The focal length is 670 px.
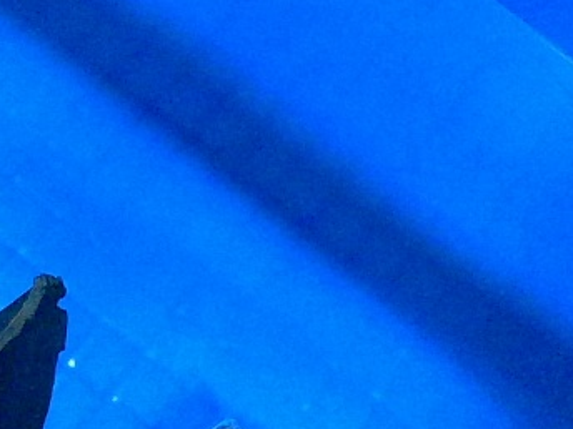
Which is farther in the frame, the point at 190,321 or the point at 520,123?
the point at 520,123

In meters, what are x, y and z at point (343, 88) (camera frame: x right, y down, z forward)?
(0.026, -0.058, 0.303)

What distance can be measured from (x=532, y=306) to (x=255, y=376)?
124mm

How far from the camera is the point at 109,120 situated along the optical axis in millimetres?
282

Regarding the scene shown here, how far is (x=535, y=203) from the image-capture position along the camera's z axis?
307 mm

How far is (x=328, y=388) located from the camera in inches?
10.88

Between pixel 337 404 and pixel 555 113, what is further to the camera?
pixel 555 113

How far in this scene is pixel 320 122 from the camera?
298 millimetres

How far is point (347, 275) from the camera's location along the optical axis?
0.287 metres

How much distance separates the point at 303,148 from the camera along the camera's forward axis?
29.5 centimetres

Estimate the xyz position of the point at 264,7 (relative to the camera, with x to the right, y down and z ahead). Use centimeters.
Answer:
(-1.0, -9.6, 30.4)

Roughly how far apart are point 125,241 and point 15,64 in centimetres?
9.0

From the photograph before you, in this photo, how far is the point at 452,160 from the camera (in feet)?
0.999

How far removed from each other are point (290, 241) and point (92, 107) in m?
0.102

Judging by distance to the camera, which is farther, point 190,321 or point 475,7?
point 475,7

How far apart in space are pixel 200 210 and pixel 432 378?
118 mm

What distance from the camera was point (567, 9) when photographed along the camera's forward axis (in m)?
0.297

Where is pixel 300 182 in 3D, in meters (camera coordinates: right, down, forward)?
(0.006, -0.015, 0.292)

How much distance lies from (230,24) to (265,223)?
0.306ft

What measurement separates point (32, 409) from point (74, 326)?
17.6cm

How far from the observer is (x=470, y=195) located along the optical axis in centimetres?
30.3
